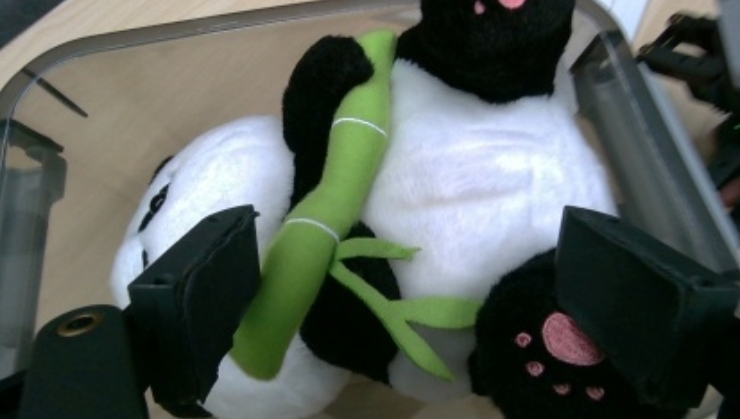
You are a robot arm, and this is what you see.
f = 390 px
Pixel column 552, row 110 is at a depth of 14.7 centimetres.
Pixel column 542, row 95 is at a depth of 14.7 centimetres.
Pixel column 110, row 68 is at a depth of 15.8 centimetres.
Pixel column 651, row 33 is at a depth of 30.5 centimetres.
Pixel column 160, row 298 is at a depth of 6.3 centimetres.
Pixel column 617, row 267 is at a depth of 7.3 centimetres.
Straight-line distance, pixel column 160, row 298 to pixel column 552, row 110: 14.3 centimetres.
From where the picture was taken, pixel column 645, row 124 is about 13.9 centimetres away.
